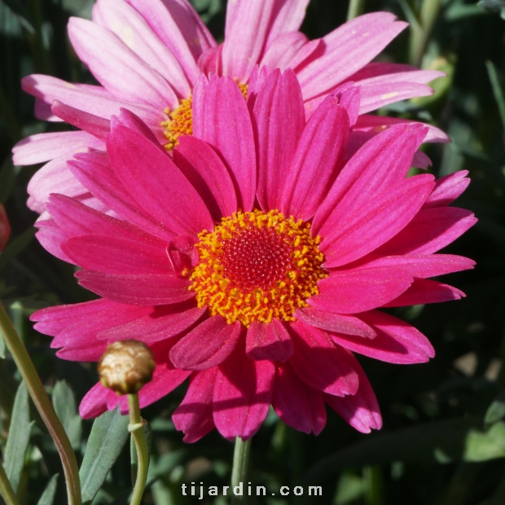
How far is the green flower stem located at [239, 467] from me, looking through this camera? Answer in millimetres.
130 millimetres.
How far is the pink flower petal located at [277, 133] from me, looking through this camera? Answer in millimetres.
136 millimetres.
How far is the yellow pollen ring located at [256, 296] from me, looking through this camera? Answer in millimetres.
140 millimetres.
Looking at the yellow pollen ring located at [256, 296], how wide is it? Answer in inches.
0.6 inches.
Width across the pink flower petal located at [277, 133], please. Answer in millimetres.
6 millimetres.
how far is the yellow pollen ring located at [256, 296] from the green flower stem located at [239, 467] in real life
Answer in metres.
0.024 metres.
